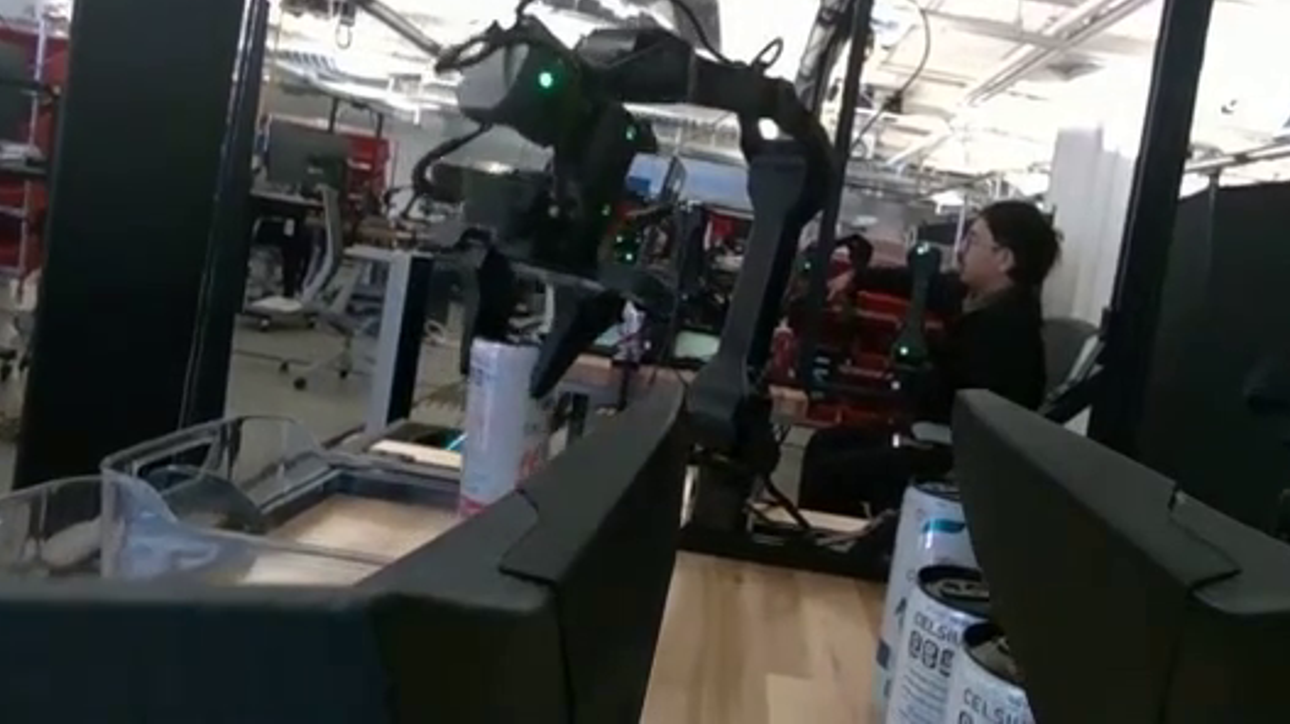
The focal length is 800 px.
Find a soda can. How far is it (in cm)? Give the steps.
Location: (500, 451)
Endpoints: (467, 427), (547, 430)
Apparent span = √((547 − 467)² + (430 − 427)²) = 80 px
Physical span ≈ 5.2 cm
Depth = focal length × physical span / apparent span = 800 × 5.2 / 80 = 52.0 cm
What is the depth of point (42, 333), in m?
2.202
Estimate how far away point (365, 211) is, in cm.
498.2
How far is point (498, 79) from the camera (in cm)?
48.2
